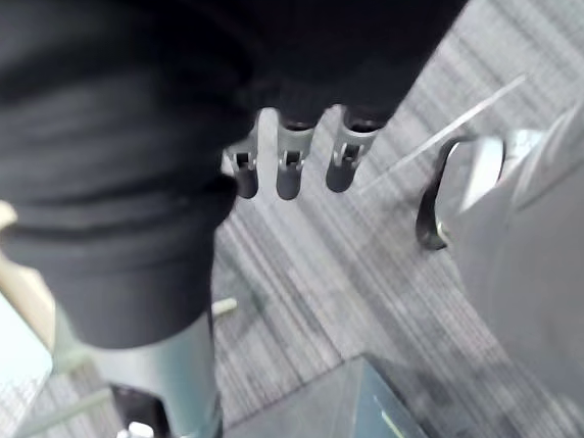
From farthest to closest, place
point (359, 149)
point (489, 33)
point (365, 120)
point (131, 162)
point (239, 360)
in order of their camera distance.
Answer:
point (239, 360), point (489, 33), point (359, 149), point (365, 120), point (131, 162)

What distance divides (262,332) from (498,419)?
0.442 metres

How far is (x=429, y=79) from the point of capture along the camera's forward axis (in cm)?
56.4

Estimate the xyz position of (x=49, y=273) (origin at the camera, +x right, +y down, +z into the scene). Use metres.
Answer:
(-0.039, 0.009, 0.047)

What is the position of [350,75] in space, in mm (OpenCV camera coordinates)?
(13, -33, 72)

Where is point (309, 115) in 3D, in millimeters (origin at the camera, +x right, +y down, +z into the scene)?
(5, -29, 89)

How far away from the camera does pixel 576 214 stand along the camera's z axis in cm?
13.0

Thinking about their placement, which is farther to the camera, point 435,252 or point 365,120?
point 435,252

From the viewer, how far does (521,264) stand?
171 mm

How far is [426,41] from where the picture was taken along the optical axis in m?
0.070

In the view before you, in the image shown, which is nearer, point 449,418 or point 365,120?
point 365,120

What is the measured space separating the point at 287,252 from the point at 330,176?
1.589 feet

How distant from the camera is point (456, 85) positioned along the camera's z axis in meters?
0.553

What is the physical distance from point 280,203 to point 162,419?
0.580 m

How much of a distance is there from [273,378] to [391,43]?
69.0cm

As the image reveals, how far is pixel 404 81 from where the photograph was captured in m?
0.083

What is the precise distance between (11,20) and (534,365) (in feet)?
0.800

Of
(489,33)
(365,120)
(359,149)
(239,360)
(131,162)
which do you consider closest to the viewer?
(131,162)

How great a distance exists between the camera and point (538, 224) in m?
0.155

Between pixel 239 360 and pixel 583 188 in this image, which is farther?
pixel 239 360

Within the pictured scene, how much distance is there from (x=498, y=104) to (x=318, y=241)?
38.2cm

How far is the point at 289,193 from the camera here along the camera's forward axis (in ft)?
0.573

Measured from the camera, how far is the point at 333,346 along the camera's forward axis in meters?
0.612
